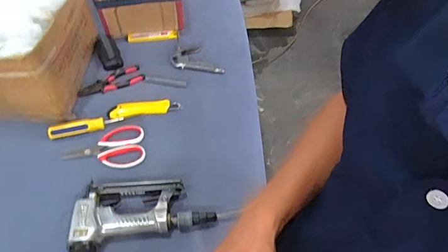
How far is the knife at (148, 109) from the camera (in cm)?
79.2
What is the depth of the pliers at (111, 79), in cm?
83.5
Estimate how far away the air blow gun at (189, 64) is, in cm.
90.1
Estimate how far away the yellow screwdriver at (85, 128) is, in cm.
76.4
